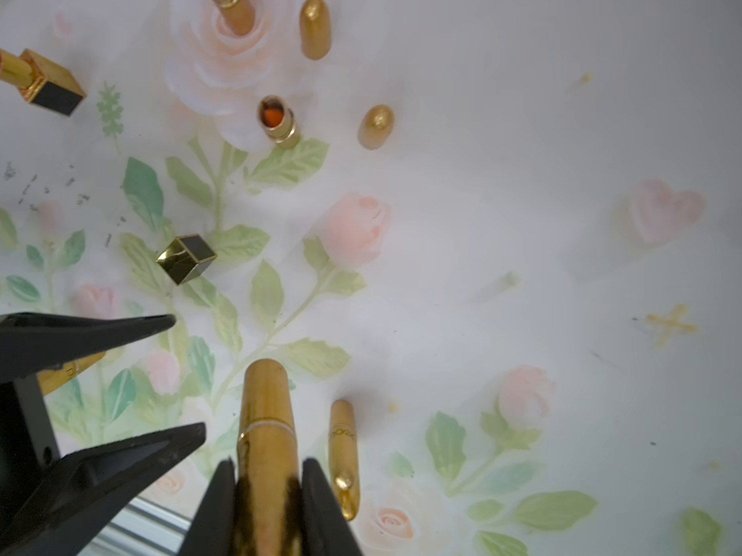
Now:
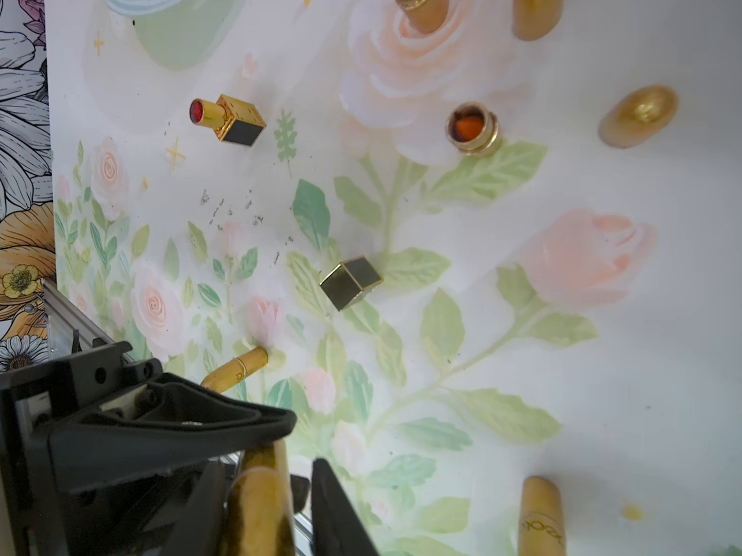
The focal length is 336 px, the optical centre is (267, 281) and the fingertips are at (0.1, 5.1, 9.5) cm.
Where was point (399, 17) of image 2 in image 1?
[215, 15]
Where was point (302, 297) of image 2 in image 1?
[140, 279]
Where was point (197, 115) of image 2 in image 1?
out of view
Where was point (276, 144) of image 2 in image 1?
[100, 117]
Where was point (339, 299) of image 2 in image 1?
[177, 273]
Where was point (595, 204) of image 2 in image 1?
[359, 189]
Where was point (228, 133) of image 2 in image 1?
[39, 95]
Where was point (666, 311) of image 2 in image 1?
[400, 263]
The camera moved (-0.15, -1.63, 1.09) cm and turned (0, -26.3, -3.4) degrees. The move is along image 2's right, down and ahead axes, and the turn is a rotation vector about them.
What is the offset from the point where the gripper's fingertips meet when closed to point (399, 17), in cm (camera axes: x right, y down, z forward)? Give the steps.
Same point in image 1: (215, 15)
Lens distortion: small, but non-square pixels can throw off triangulation
Depth by eye: about 20.6 cm
Right of the camera: about 8.1 cm
Down from the camera: about -15.1 cm
Offset = (right, down, depth) - fingertips = (8.1, -15.1, 20.6) - (0.1, 5.1, 9.5) = (8.0, -20.2, 11.1) cm
Between the fingers? no
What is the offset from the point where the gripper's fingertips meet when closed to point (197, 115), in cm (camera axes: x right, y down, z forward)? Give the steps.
Same point in image 1: out of view, so can't triangulate
Depth by eye: about 24.5 cm
Right of the camera: about -5.1 cm
Down from the camera: about -11.3 cm
Offset = (right, down, depth) - fingertips = (-5.1, -11.3, 24.5) - (0.1, 5.1, 9.5) = (-5.2, -16.4, 15.0) cm
Between the fingers? no
